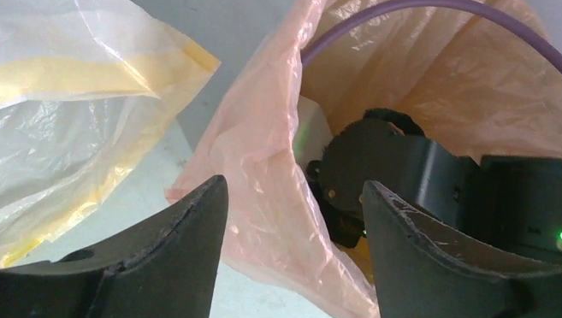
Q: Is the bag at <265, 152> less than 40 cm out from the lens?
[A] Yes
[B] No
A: [A] Yes
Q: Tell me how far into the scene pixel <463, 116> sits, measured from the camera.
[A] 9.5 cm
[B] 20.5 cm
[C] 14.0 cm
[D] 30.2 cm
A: [D] 30.2 cm
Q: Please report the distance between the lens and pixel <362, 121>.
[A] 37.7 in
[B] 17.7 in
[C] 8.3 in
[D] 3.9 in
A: [C] 8.3 in
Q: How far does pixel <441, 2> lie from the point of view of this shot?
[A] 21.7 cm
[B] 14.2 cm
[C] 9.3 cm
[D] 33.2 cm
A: [A] 21.7 cm
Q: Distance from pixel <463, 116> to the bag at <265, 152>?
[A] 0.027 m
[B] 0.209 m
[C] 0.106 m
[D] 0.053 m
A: [B] 0.209 m
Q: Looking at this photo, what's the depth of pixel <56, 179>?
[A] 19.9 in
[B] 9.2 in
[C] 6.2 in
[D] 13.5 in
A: [D] 13.5 in
